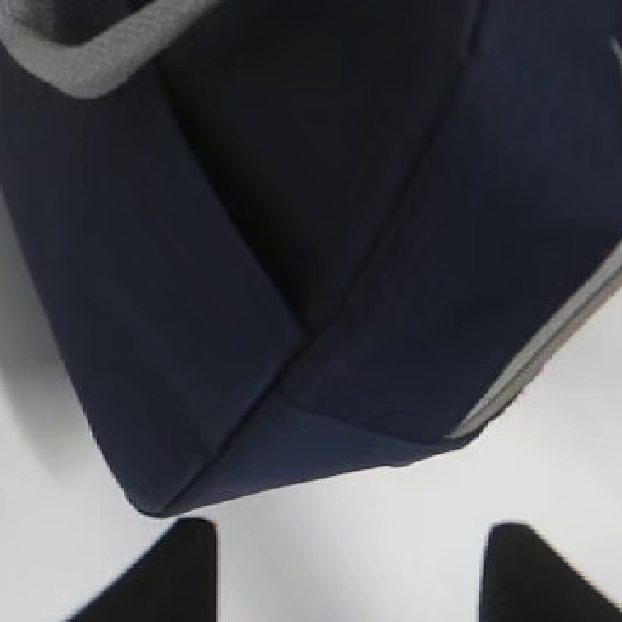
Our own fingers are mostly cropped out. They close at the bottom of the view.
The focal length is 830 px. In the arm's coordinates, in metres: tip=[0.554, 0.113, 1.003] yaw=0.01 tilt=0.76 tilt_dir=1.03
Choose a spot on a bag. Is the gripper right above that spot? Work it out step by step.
Bag: pixel (342, 220)
Spot straight below the gripper: (80, 598)
Gap right in the picture ~ 0.012 m
Gap up in the picture ~ 0.076 m
Picture right, in the arm's axes = (cos(yaw), sin(yaw)) = (cos(0.01), sin(0.01)) = (1.000, 0.010)
Picture up, in the arm's axes = (-sin(yaw), cos(yaw)) = (-0.010, 1.000)
Move = gap right * picture right + gap up * picture up = 0.012 * (1.000, 0.010) + 0.076 * (-0.010, 1.000) = (0.011, 0.076) m
Target = tip + move = (0.554, 0.113) + (0.011, 0.076) = (0.565, 0.189) m
Distance to move = sqrt(0.011**2 + 0.076**2) = 0.077 m
Lined up (within 0.02 m)? 0.077 >= 0.02, so no
